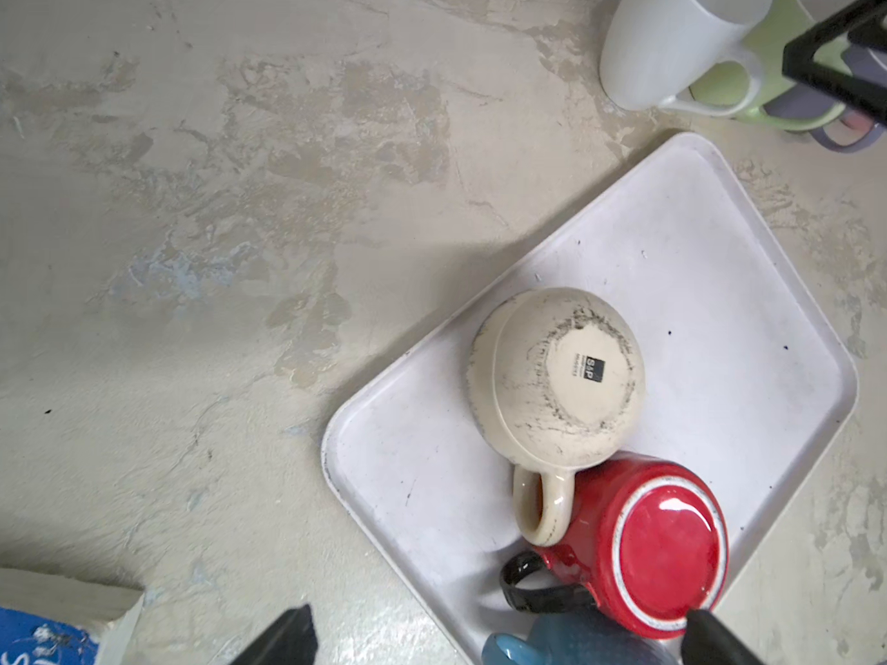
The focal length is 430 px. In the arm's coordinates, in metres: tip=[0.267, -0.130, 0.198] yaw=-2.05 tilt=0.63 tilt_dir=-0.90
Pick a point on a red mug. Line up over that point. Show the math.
Red mug: pixel (637, 560)
Spot straight below the gripper: (410, 462)
Error right in the image ≈ 0.105 m
Error up in the image ≈ -0.039 m
Image right, in the arm's axes = (cos(yaw), sin(yaw)) = (cos(-2.05), sin(-2.05)) = (-0.461, -0.887)
Image up, in the arm's axes = (-sin(yaw), cos(yaw)) = (0.887, -0.461)
Move = error right × image right + error up × image up = 0.105 × (-0.461, -0.887) + (-0.039) × (0.887, -0.461) = (-0.083, -0.075) m
Goal = tip + move = (0.267, -0.130) + (-0.083, -0.075) = (0.184, -0.205) m
Distance to move = √((-0.083)² + (-0.075)²) = 0.112 m
Lined up to begin with (within 0.02 m)? 0.112 ≥ 0.02, so no
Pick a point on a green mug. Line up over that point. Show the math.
Green mug: pixel (788, 23)
Spot straight below the gripper: (410, 462)
Error right in the image ≈ 0.239 m
Error up in the image ≈ 0.269 m
Image right, in the arm's axes = (cos(yaw), sin(yaw)) = (cos(-2.05), sin(-2.05)) = (-0.461, -0.887)
Image up, in the arm's axes = (-sin(yaw), cos(yaw)) = (0.887, -0.461)
Move = error right × image right + error up × image up = 0.239 × (-0.461, -0.887) + 0.269 × (0.887, -0.461) = (0.128, -0.336) m
Goal = tip + move = (0.267, -0.130) + (0.128, -0.336) = (0.395, -0.466) m
Distance to move = √(0.128² + (-0.336)²) = 0.360 m
Lined up to begin with (within 0.02 m)? 0.360 ≥ 0.02, so no
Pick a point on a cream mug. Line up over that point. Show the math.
Cream mug: pixel (555, 364)
Spot straight below the gripper: (410, 462)
Error right in the image ≈ 0.059 m
Error up in the image ≈ 0.053 m
Image right, in the arm's axes = (cos(yaw), sin(yaw)) = (cos(-2.05), sin(-2.05)) = (-0.461, -0.887)
Image up, in the arm's axes = (-sin(yaw), cos(yaw)) = (0.887, -0.461)
Move = error right × image right + error up × image up = 0.059 × (-0.461, -0.887) + 0.053 × (0.887, -0.461) = (0.020, -0.077) m
Goal = tip + move = (0.267, -0.130) + (0.020, -0.077) = (0.287, -0.207) m
Distance to move = √(0.020² + (-0.077)²) = 0.080 m
Lined up to begin with (within 0.02 m)? 0.080 ≥ 0.02, so no
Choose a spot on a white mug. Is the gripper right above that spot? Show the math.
White mug: pixel (684, 17)
Spot straight below the gripper: (410, 462)
Error right in the image ≈ 0.155 m
Error up in the image ≈ 0.253 m
Image right, in the arm's axes = (cos(yaw), sin(yaw)) = (cos(-2.05), sin(-2.05)) = (-0.461, -0.887)
Image up, in the arm's axes = (-sin(yaw), cos(yaw)) = (0.887, -0.461)
Move = error right × image right + error up × image up = 0.155 × (-0.461, -0.887) + 0.253 × (0.887, -0.461) = (0.153, -0.254) m
Goal = tip + move = (0.267, -0.130) + (0.153, -0.254) = (0.420, -0.384) m
Distance to move = √(0.153² + (-0.254)²) = 0.297 m
Lined up (within 0.02 m)? 0.297 ≥ 0.02, so no
